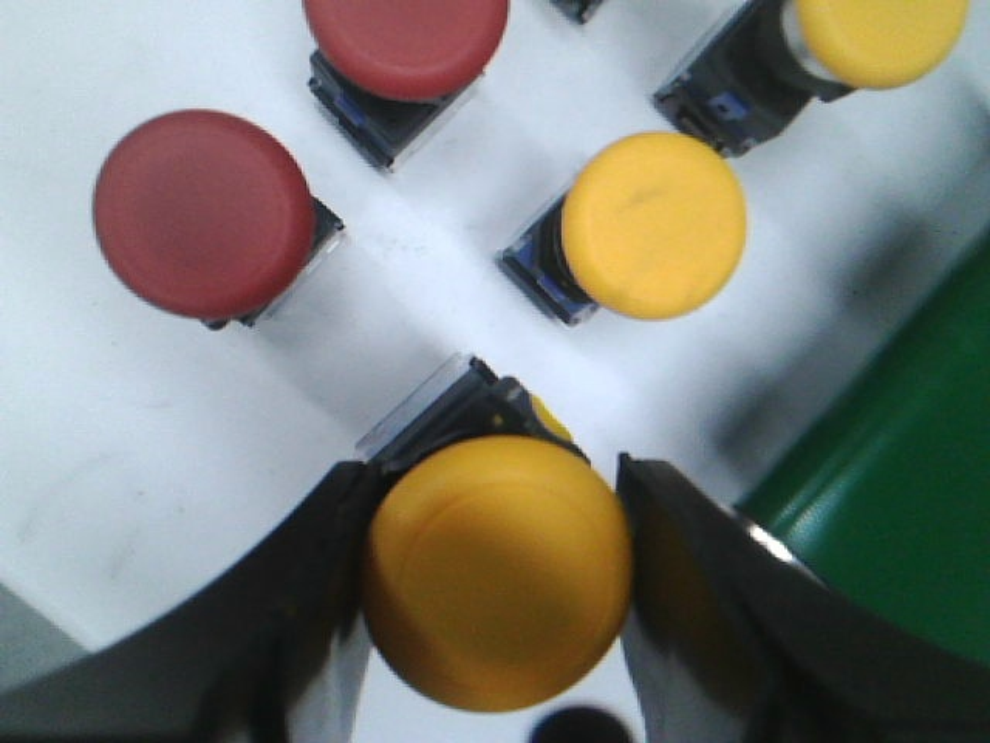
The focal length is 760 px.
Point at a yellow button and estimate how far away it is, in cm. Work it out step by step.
Location: (500, 553)
Opposite edges: (497, 437), (497, 709)
Size in pixels = 709 − 437 = 272 px
True size ≈ 3.5 cm
Distance = focal length × true size / size in pixels = 760 × 3.5 / 272 = 9.8 cm
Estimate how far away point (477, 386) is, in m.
0.130
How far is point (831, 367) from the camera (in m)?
0.239
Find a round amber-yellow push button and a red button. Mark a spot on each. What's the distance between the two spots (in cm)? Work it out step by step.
Round amber-yellow push button: at (871, 42), depth ≈ 15.4 cm
Red button: at (204, 217), depth ≈ 13.7 cm
Offset across the image ≈ 13.3 cm
Depth offset = 15.4 − 13.7 = 1.7 cm
Straight-line distance = √(offset across the image² + depth offset²) = √(13.3² + 1.7²) = 13.4 cm
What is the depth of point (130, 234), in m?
0.135
